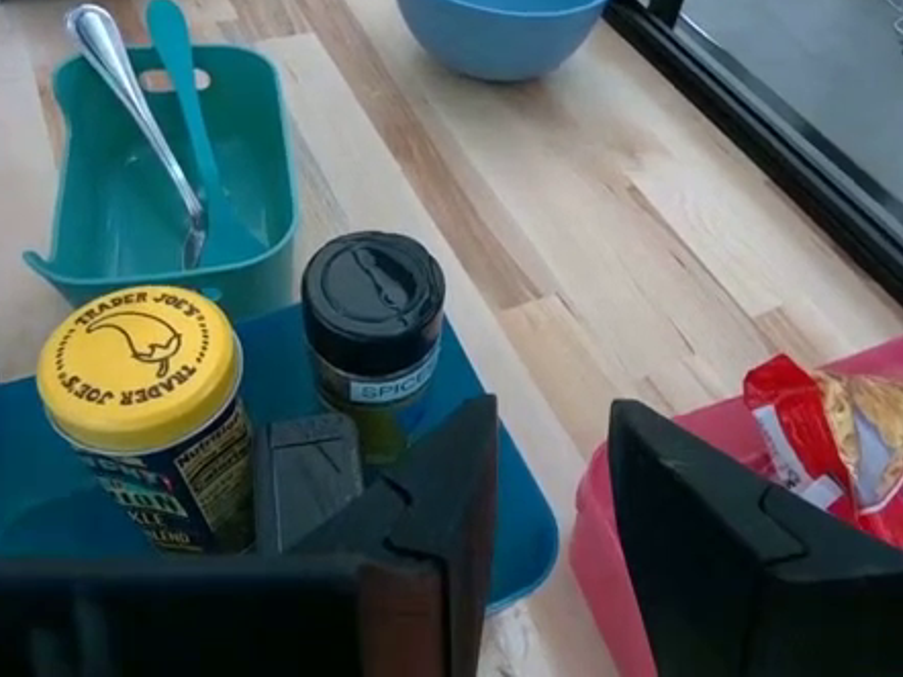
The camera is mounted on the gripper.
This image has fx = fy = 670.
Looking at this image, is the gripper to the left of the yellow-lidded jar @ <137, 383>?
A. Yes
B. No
B.
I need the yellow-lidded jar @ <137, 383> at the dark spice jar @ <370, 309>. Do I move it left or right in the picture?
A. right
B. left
A.
